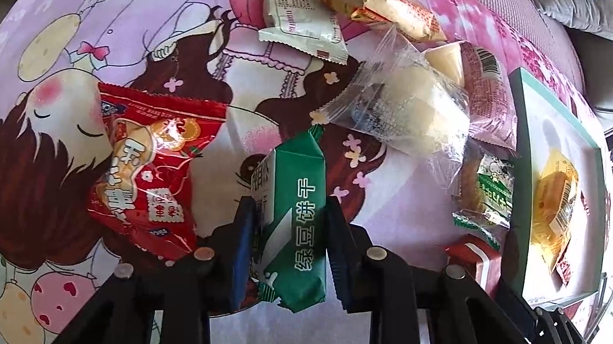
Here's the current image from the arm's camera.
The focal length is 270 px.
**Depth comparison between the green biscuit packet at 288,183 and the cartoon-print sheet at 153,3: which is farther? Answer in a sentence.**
Out of the green biscuit packet at 288,183 and the cartoon-print sheet, the one further from the camera is the cartoon-print sheet.

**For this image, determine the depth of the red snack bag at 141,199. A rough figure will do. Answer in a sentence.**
From where the picture was taken, the red snack bag at 141,199 is about 0.10 metres away.

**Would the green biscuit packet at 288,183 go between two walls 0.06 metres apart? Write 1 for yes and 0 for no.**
1

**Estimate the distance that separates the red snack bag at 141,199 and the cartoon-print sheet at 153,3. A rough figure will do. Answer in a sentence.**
Going straight from the red snack bag at 141,199 to the cartoon-print sheet at 153,3 covers 0.15 metres.

